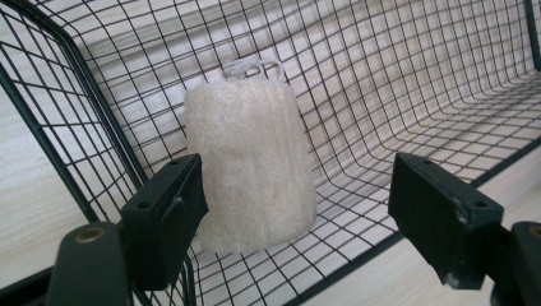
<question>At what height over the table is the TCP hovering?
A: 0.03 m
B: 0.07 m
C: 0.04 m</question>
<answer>B</answer>
